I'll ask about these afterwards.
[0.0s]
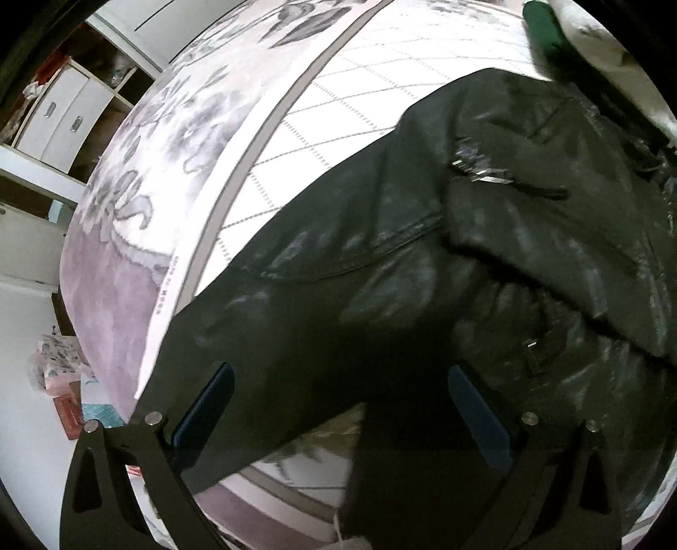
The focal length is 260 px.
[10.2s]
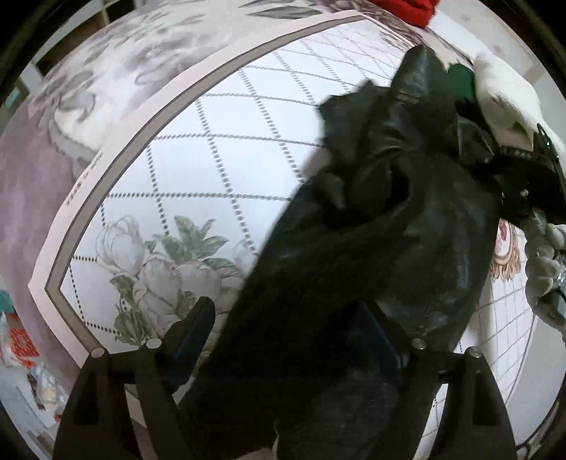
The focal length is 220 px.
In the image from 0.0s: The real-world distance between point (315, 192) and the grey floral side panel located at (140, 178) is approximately 33.0 centimetres.
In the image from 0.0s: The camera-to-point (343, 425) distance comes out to 16.3 centimetres.
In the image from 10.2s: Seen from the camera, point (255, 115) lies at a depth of 17.1 centimetres.
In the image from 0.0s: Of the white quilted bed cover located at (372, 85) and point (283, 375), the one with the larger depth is the white quilted bed cover located at (372, 85).
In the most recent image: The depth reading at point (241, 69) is 18.2 centimetres.
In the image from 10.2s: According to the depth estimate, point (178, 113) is 16.1 centimetres from the camera.
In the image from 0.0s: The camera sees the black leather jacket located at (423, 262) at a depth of 16.5 centimetres.
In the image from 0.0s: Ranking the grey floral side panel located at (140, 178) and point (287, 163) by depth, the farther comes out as the grey floral side panel located at (140, 178).
